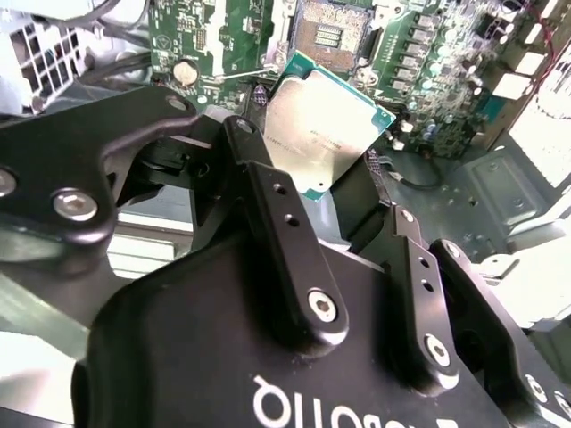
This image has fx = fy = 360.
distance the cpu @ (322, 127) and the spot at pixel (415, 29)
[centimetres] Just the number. 18.9
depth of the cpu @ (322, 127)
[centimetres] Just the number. 14.3
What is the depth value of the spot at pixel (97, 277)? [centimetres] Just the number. 6.7
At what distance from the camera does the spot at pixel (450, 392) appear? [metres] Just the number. 0.076
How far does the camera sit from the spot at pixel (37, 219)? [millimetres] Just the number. 57
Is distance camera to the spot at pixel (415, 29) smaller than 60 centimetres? Yes.
